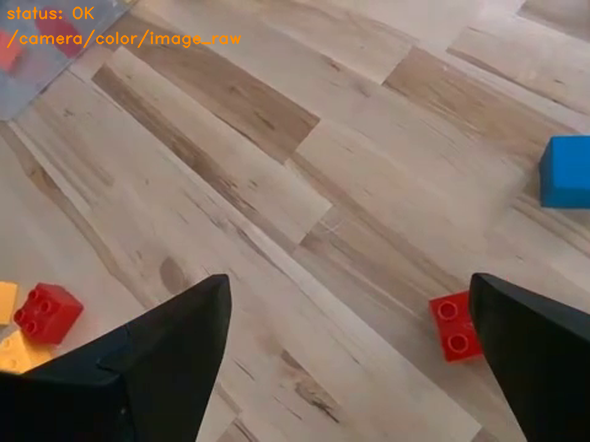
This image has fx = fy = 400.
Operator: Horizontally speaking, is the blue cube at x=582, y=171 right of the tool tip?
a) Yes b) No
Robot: a)
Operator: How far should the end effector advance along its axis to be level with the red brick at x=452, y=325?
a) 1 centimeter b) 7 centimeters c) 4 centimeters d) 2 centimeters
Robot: b)
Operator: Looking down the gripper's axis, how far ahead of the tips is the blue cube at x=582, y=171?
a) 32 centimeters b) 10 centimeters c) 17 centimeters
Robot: b)
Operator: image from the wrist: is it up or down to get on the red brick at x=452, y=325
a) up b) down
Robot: b)
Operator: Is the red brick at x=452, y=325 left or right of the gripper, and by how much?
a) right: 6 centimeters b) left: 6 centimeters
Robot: a)
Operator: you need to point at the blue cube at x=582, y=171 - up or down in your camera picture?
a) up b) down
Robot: a)
